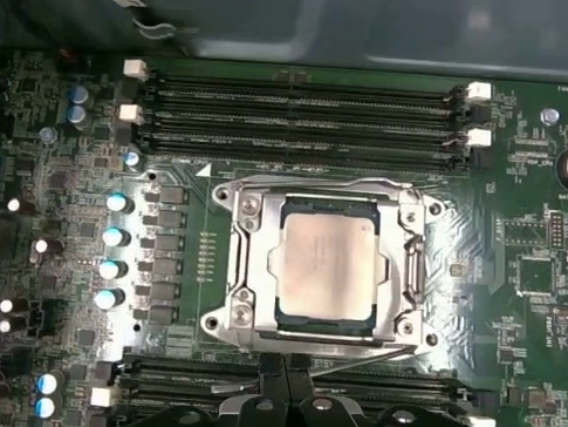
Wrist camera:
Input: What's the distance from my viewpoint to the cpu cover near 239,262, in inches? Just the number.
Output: 7.8
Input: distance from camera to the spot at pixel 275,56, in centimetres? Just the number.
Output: 21.2
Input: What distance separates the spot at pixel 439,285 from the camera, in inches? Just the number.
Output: 8.1
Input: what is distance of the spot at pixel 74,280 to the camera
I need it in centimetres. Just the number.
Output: 19.7
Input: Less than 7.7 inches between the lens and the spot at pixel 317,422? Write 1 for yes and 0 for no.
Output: 1
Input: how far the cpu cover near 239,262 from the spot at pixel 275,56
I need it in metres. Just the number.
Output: 0.095
